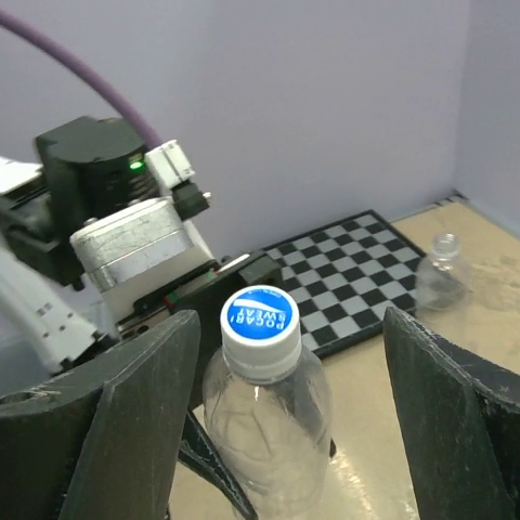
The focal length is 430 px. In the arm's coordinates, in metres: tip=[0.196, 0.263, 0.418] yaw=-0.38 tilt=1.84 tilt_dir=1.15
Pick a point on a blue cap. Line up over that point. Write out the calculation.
Blue cap: pixel (260, 321)
Where the gripper would land: (296, 349)
Offset right in the picture ≈ -0.009 m
Offset up in the picture ≈ -0.001 m
Picture right, in the arm's axes = (cos(yaw), sin(yaw)) = (cos(-0.38), sin(-0.38)) = (0.929, -0.371)
Picture up, in the arm's axes = (-sin(yaw), cos(yaw)) = (0.371, 0.929)
Move = offset right × picture right + offset up × picture up = -0.009 × (0.929, -0.371) + (-0.001) × (0.371, 0.929) = (-0.009, 0.002) m
Goal = tip + move = (0.196, 0.263) + (-0.009, 0.002) = (0.187, 0.265) m
Length of the move = √((-0.009)² + 0.002²) = 0.009 m
Lined up before moving (within 0.02 m)? 0.009 < 0.02, so yes
